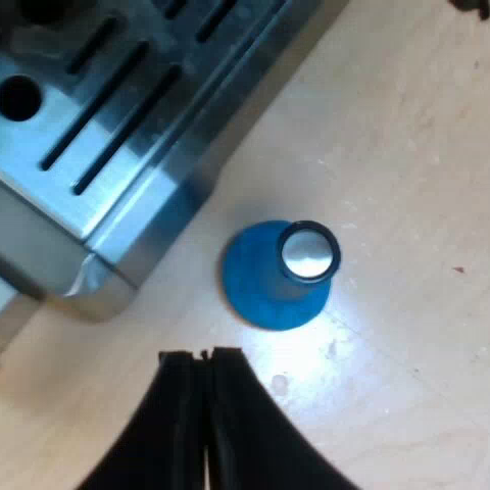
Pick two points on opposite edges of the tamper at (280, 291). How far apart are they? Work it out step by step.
Real size: about 4.9 cm
Opposite edges: (280, 221), (280, 331)
Size in pixels = 331 - 221 = 110 px
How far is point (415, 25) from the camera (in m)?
0.305
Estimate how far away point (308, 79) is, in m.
0.298
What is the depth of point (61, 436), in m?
0.269
